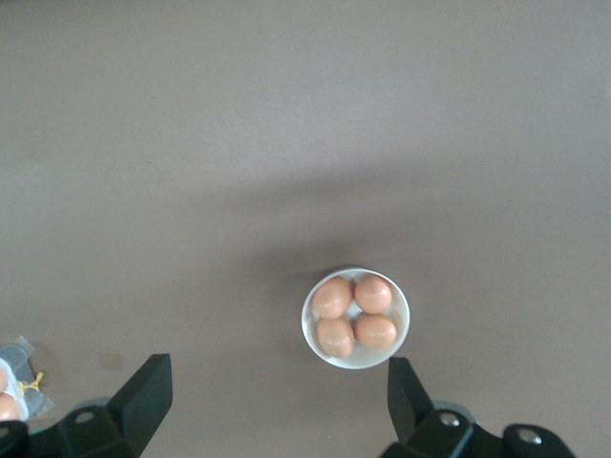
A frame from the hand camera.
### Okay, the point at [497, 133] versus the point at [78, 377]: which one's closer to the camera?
The nearer one is the point at [497, 133].

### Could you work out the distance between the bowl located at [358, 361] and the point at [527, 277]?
approx 8.9 in

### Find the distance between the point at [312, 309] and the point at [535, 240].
I get 10.7 in.

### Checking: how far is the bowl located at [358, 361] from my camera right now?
It's about 16.7 in away.

